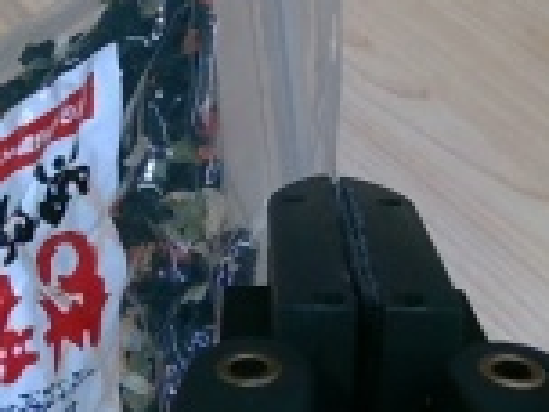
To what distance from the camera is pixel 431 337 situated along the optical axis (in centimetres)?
8.1

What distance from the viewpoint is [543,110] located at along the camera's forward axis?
0.321 meters

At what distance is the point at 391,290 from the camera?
0.083 meters

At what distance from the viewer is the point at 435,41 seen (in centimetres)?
33.2

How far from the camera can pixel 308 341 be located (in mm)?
81

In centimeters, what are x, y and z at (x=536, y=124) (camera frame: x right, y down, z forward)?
(10.5, -3.3, 31.8)

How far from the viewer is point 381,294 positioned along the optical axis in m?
0.083

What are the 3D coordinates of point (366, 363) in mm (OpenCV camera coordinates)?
(10, 17, 84)

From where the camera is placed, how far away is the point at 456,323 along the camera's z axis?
8.1 cm

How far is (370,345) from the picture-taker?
83 millimetres

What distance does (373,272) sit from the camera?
88 millimetres
